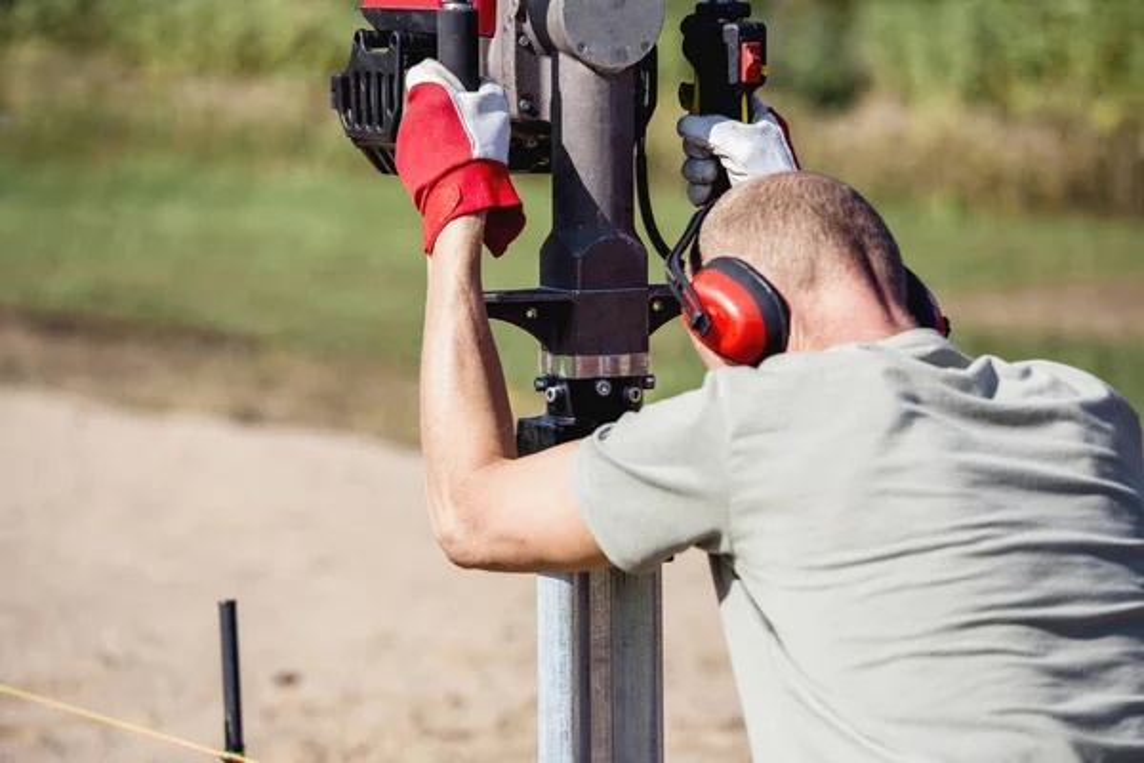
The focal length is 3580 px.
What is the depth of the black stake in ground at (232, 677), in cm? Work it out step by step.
Edge pixels: (226, 599), (235, 753)
Physical span ≈ 27.8 cm
Span in pixels = √((235 - 226)² + (753 - 599)²) = 154 px
Distance = focal length × physical span / span in pixels = 3580 × 27.8 / 154 = 646.3 cm
